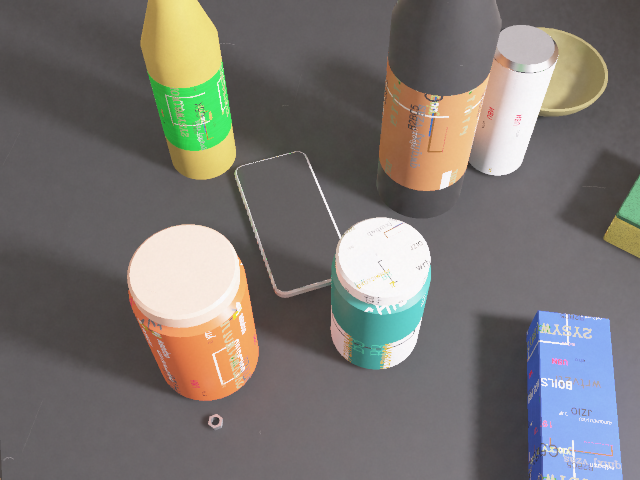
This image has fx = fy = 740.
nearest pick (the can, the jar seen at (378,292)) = jar
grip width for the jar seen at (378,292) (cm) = 6.5
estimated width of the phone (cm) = 6.9
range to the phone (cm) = 63.6
